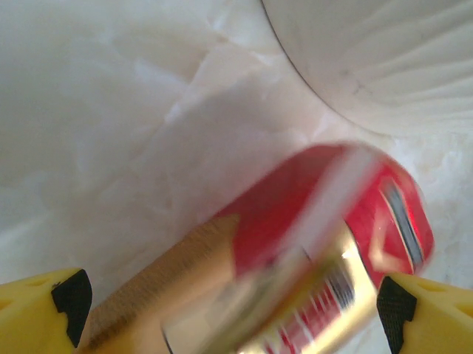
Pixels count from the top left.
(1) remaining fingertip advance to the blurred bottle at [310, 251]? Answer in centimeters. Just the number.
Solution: 0.7
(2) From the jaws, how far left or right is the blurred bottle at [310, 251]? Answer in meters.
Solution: right: 0.026
